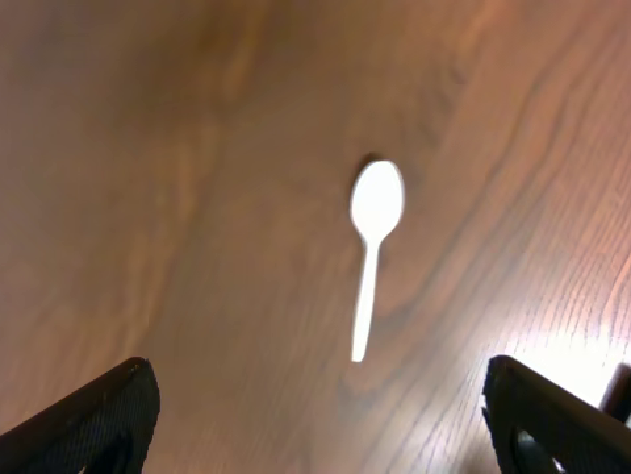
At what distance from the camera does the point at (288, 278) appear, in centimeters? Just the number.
37.4

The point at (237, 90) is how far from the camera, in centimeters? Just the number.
37.3

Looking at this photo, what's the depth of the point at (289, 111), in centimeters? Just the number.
36.6

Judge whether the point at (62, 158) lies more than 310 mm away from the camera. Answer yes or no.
Yes.

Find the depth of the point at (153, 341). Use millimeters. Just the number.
398

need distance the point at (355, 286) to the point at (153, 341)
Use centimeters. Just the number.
19.7

